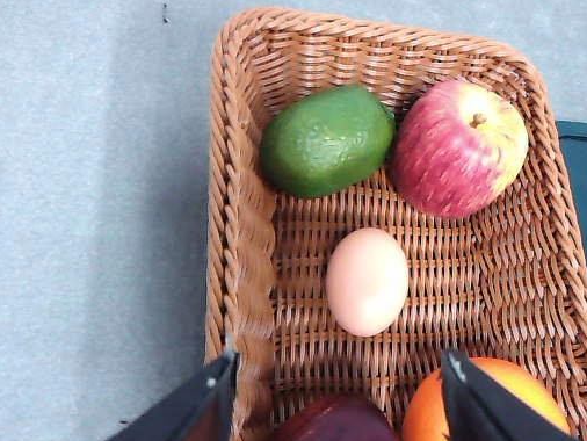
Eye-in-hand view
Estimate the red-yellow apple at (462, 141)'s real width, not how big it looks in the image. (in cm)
6.8

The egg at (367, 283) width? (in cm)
4.3

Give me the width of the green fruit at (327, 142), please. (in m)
0.051

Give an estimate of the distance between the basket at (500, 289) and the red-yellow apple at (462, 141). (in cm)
9.8

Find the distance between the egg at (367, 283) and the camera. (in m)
0.267

